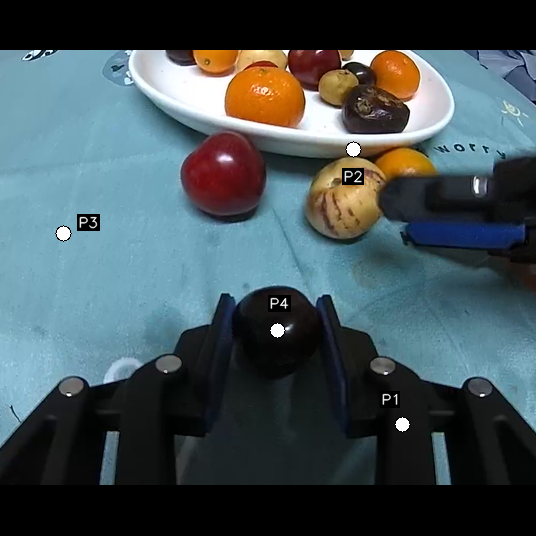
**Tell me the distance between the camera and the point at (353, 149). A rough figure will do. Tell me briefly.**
Around 15 cm.

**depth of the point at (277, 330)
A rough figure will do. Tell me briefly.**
Approximately 10 cm.

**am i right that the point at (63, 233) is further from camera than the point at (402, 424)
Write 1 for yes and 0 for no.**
1

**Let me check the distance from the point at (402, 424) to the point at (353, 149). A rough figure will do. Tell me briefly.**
Approximately 13 cm.

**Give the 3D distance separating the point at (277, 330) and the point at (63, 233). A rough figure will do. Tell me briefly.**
Around 12 cm, point to point.

